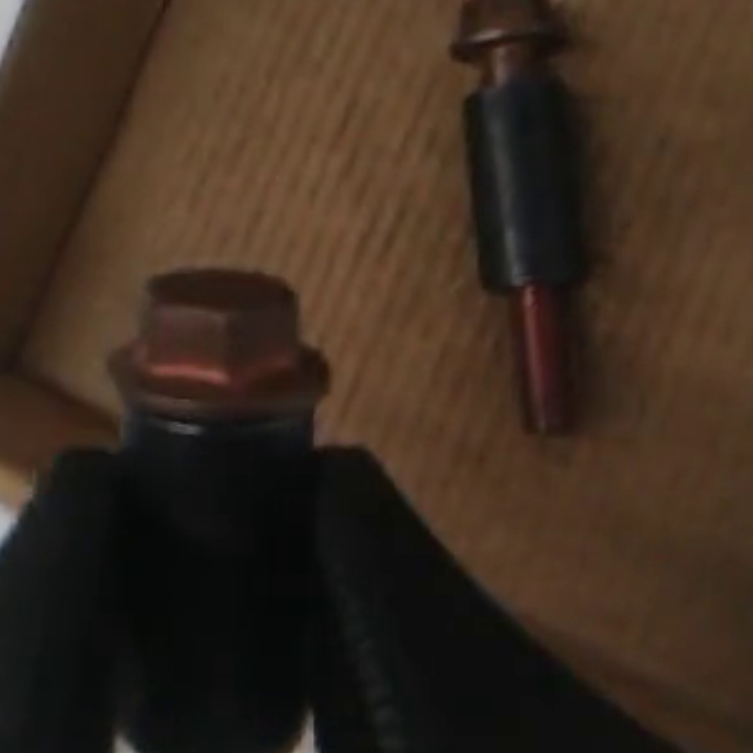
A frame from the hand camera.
**Please work out how wide the matte black cylindrical sleeve seen at (518, 121) is.**
I'd estimate 1.8 centimetres.

**From where this photo was taken, how far away is the matte black cylindrical sleeve seen at (518, 121)?**
About 20.9 centimetres.

**How much does the matte black cylindrical sleeve seen at (518, 121) measure along its longest side?**
It's about 3.5 centimetres long.

